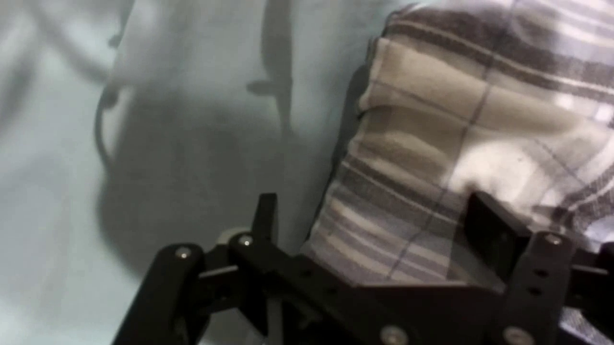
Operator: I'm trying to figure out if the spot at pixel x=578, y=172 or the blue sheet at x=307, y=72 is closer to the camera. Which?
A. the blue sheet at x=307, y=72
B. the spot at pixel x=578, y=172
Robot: B.
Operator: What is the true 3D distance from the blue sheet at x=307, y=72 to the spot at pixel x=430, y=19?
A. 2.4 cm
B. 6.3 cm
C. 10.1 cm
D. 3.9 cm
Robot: B.
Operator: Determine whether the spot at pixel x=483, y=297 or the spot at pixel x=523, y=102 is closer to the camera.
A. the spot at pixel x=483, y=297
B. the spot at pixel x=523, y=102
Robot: A.
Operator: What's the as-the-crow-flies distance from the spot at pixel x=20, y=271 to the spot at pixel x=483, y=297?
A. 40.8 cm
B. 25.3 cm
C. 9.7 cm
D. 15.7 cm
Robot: B.
